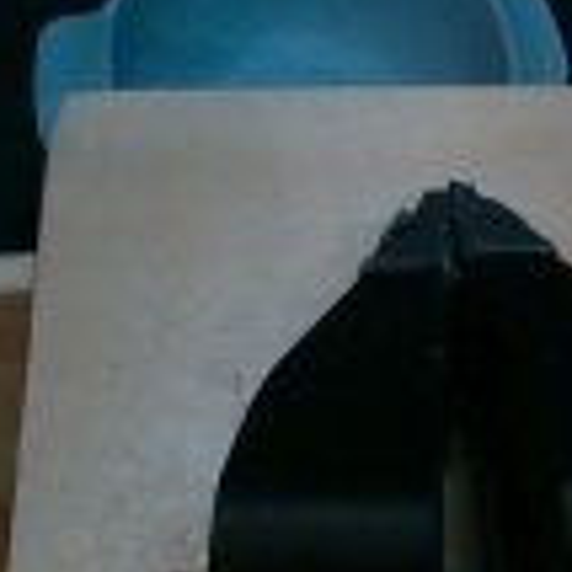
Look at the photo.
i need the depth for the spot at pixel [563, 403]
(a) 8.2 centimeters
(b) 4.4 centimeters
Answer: a
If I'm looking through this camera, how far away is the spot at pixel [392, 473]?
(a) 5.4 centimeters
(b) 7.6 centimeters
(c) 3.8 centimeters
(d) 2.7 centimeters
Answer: b
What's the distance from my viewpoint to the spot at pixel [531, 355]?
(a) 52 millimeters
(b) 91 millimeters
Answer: b
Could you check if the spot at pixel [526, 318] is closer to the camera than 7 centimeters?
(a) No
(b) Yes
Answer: a
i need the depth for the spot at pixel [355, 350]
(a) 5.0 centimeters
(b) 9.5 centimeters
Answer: b
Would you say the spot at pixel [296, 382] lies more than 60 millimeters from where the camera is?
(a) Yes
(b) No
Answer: a
